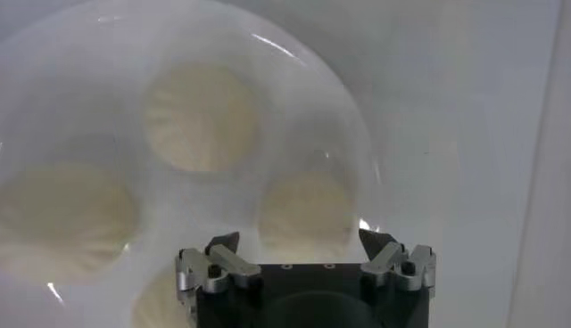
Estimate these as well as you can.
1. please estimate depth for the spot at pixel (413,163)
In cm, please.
28.3 centimeters
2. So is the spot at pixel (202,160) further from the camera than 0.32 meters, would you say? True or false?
false
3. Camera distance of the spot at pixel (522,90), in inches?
12.5 inches
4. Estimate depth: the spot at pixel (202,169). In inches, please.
9.0 inches
